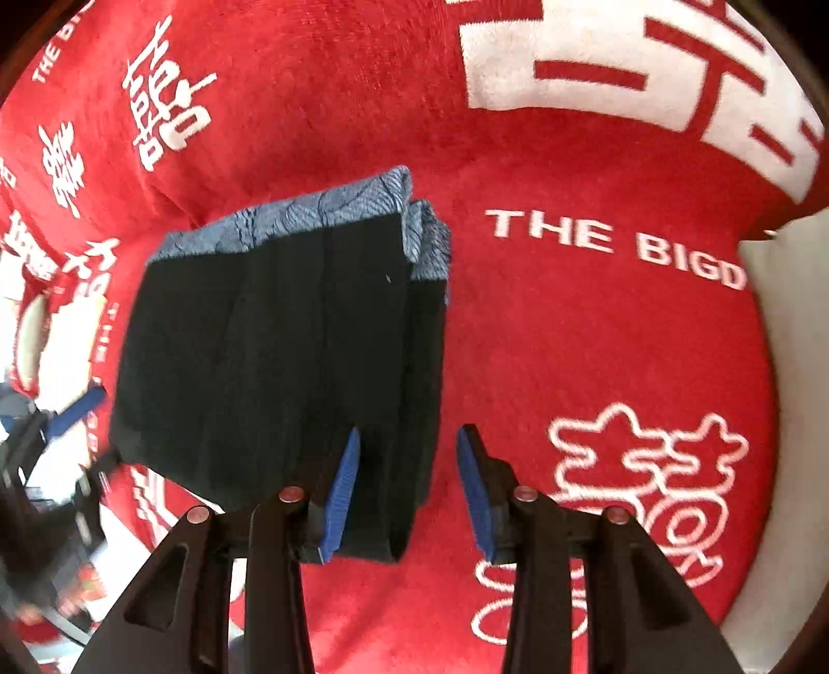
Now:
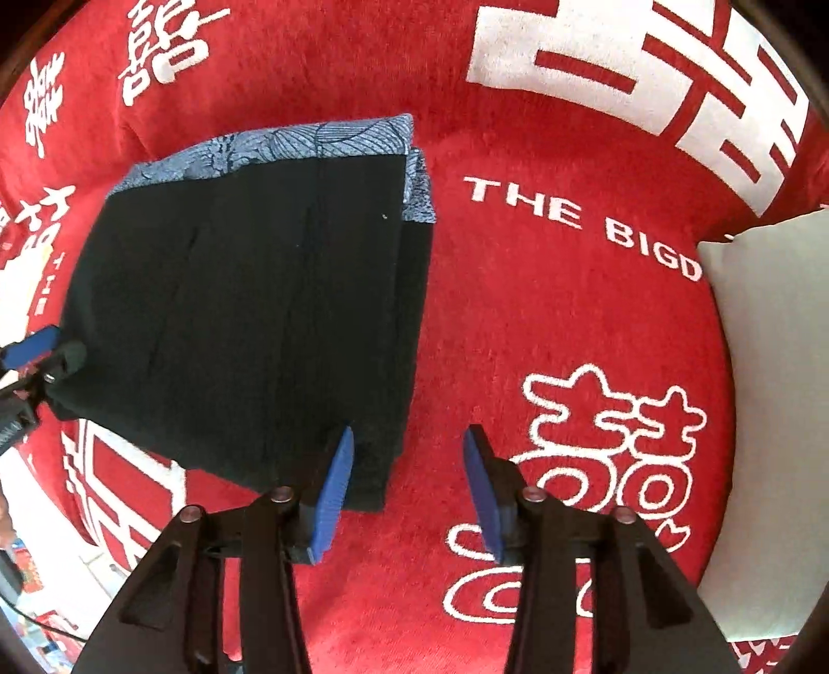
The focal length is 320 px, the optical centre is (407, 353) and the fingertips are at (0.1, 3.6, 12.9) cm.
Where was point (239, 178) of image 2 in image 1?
[263, 252]
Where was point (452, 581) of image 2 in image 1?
[479, 607]
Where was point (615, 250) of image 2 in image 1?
[648, 270]
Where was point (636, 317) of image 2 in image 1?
[671, 343]
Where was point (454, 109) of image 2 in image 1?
[466, 138]
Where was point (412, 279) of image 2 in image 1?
[426, 336]
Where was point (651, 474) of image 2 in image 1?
[682, 509]
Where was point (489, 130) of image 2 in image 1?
[507, 155]
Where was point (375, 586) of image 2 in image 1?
[410, 609]
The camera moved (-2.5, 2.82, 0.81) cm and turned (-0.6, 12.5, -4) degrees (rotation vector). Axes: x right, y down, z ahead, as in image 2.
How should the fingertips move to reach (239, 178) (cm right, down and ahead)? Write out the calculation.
Same point in image 1: (263, 252)
Lens distortion: too large to triangulate
Depth: about 13.7 cm
Right of the camera: about -9.1 cm
Down from the camera: about -9.5 cm
Offset = (right, down, depth) - fingertips = (-9.1, -9.5, 13.7) - (0.1, 3.6, 12.9) = (-9.2, -13.1, 0.8) cm
Between the fingers? no
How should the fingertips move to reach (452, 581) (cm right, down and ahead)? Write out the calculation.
Same point in image 1: (479, 607)
Lens distortion: too large to triangulate
Depth: about 14.5 cm
Right of the camera: about 2.5 cm
Down from the camera: about 12.9 cm
Offset = (right, down, depth) - fingertips = (2.5, 12.9, 14.5) - (0.1, 3.6, 12.9) = (2.4, 9.3, 1.6) cm
Between the fingers? no
